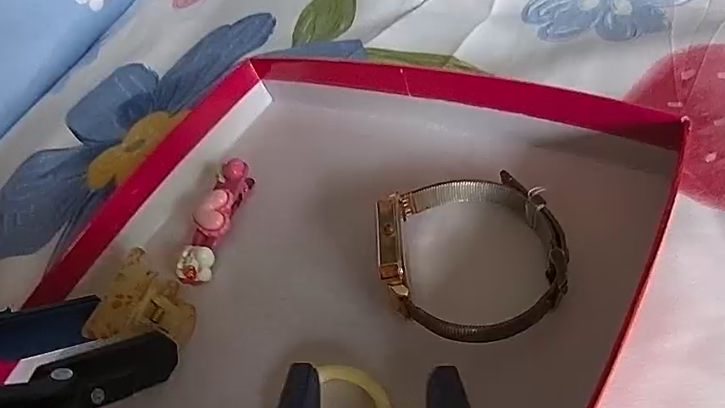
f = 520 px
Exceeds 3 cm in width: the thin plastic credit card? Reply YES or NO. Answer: Not found.
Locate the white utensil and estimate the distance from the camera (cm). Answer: White utensil not visible.
